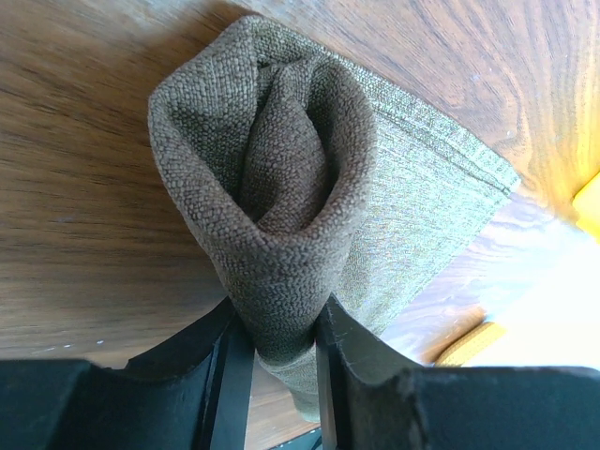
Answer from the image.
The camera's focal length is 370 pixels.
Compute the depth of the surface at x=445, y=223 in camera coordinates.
about 20.9 cm

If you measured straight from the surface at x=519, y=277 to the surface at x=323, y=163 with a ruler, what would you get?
about 50.0 cm

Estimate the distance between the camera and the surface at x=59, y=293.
about 10.3 cm

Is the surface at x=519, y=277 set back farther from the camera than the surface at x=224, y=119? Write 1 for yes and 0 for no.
1

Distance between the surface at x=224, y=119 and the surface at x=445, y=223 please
about 15.9 cm

